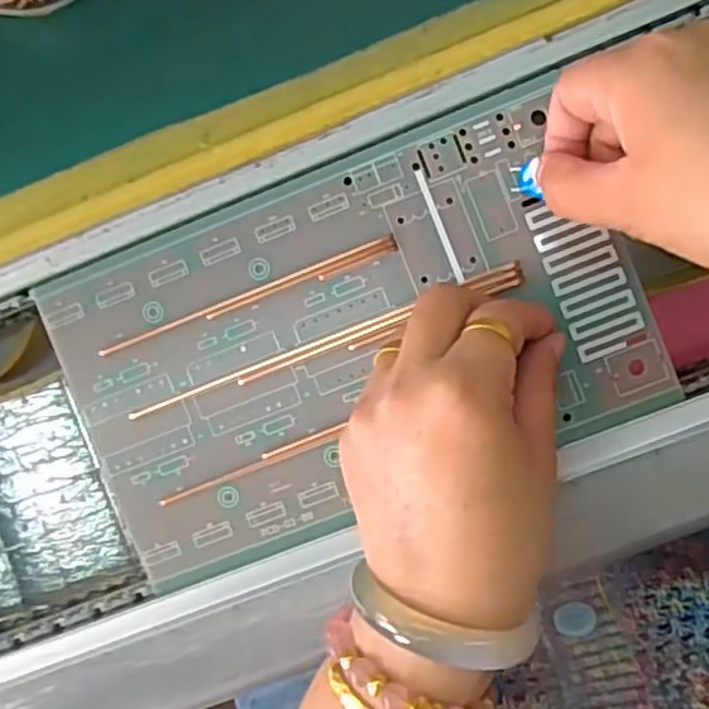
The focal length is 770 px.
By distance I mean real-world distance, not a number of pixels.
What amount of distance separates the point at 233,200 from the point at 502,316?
119 millimetres

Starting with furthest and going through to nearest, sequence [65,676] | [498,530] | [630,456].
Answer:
[65,676], [630,456], [498,530]

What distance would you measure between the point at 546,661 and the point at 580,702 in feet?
0.088

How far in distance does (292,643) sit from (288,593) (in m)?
0.021

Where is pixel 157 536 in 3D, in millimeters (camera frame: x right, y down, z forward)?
(-80, 74, 320)

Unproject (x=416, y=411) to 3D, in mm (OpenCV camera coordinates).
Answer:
(19, 17, 237)

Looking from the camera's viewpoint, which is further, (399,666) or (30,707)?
(30,707)

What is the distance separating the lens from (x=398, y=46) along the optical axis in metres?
0.280

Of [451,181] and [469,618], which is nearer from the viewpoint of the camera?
[469,618]

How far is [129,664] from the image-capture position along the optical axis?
1.028 feet

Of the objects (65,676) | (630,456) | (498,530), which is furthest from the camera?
(65,676)

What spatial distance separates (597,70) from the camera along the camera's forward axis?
241 millimetres

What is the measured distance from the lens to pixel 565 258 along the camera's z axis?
0.294m

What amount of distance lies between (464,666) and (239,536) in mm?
113

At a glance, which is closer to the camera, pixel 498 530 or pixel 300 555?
pixel 498 530

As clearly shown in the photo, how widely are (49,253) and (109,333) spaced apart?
0.039m

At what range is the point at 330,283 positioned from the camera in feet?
0.993

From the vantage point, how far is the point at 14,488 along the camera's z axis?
0.428 m

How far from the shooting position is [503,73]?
11.32 inches

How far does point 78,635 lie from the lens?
0.325 meters

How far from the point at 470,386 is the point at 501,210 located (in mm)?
94

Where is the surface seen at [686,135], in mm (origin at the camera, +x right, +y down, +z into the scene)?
(94, -62, 213)

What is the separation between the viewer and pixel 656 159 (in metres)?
0.223
